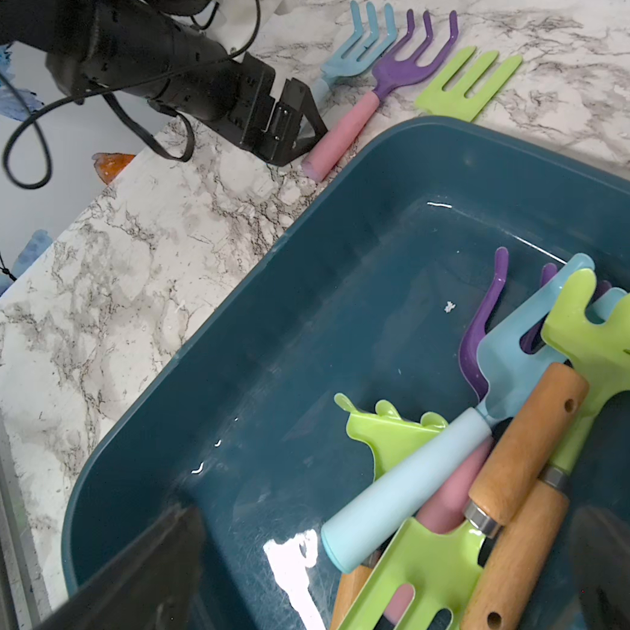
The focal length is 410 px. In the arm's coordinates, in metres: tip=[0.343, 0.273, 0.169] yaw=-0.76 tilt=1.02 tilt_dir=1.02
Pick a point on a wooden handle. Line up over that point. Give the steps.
Wooden handle: at (498, 601)
Where the gripper would land: (458, 549)
Gap right in the picture ≈ 0.015 m
Gap up in the picture ≈ -0.020 m
Picture right, in the arm's axes = (cos(yaw), sin(yaw)) = (cos(-0.76), sin(-0.76)) = (0.725, -0.689)
Picture up, in the arm's axes = (-sin(yaw), cos(yaw)) = (0.689, 0.725)
Move = gap right × picture right + gap up × picture up = 0.015 × (0.725, -0.689) + (-0.020) × (0.689, 0.725) = (-0.003, -0.025) m
New position = tip + move = (0.343, 0.273) + (-0.003, -0.025) = (0.340, 0.248) m
Length of the move = √((-0.003)² + (-0.025)²) = 0.025 m
Lined up to begin with (within 0.02 m)? 0.025 ≥ 0.02, so no
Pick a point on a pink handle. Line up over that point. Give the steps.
Pink handle: at (341, 135)
Where the gripper would land: (458, 549)
Gap right in the picture ≈ -0.082 m
Gap up in the picture ≈ 0.322 m
Picture right, in the arm's axes = (cos(yaw), sin(yaw)) = (cos(-0.76), sin(-0.76)) = (0.725, -0.689)
Picture up, in the arm's axes = (-sin(yaw), cos(yaw)) = (0.689, 0.725)
Move = gap right × picture right + gap up × picture up = -0.082 × (0.725, -0.689) + 0.322 × (0.689, 0.725) = (0.162, 0.290) m
New position = tip + move = (0.343, 0.273) + (0.162, 0.290) = (0.505, 0.563) m
Length of the move = √(0.162² + 0.290²) = 0.332 m
Lined up to begin with (within 0.02 m)? 0.332 ≥ 0.02, so no
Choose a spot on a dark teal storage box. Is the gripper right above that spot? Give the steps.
Dark teal storage box: at (333, 320)
Where the gripper would land: (458, 549)
Gap right in the picture ≈ -0.085 m
Gap up in the picture ≈ 0.144 m
Picture right, in the arm's axes = (cos(yaw), sin(yaw)) = (cos(-0.76), sin(-0.76)) = (0.725, -0.689)
Picture up, in the arm's axes = (-sin(yaw), cos(yaw)) = (0.689, 0.725)
Move = gap right × picture right + gap up × picture up = -0.085 × (0.725, -0.689) + 0.144 × (0.689, 0.725) = (0.038, 0.163) m
New position = tip + move = (0.343, 0.273) + (0.038, 0.163) = (0.381, 0.436) m
Length of the move = √(0.038² + 0.163²) = 0.167 m
Lined up (within 0.02 m)? 0.167 ≥ 0.02, so no
